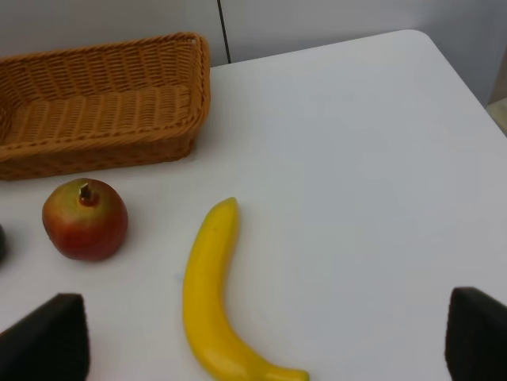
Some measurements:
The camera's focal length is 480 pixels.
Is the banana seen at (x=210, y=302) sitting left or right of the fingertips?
left
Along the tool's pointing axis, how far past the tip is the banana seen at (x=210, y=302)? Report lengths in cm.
22.6
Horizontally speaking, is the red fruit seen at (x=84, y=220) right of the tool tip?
No.
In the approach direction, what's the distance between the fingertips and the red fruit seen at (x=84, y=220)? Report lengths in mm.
273
